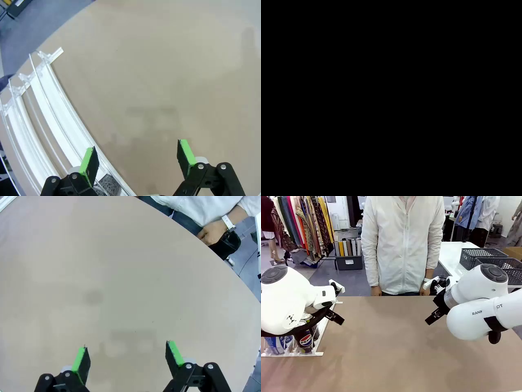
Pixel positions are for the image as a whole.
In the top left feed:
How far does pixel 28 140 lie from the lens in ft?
0.884

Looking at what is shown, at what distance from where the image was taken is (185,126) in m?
0.234

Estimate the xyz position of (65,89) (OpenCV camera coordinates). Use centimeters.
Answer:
(-13.6, -3.3, 27.2)

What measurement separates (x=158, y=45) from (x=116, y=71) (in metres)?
0.094

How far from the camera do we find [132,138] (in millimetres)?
243

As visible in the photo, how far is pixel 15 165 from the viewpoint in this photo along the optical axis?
273 mm

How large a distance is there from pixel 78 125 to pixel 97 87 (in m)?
0.078

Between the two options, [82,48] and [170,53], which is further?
[82,48]

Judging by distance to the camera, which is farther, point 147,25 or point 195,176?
point 147,25

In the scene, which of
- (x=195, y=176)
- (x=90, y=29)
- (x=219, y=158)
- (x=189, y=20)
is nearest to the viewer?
(x=195, y=176)

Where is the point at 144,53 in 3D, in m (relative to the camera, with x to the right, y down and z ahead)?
(0.020, -0.096, 0.258)

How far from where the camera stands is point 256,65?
22.5cm

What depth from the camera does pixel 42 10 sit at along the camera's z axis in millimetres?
1023

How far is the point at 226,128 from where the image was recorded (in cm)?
22.3

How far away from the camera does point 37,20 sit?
101.7cm

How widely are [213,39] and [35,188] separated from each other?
20.19 inches

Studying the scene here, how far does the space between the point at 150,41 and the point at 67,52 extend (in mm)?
176

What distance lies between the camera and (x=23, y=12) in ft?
3.535

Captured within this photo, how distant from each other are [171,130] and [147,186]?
108mm

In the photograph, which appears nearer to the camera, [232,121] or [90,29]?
[232,121]

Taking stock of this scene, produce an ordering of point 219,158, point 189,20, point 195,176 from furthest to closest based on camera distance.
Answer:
point 189,20 → point 219,158 → point 195,176

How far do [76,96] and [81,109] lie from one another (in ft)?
0.091

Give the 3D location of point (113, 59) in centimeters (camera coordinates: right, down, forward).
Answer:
(-3.8, -8.6, 26.5)
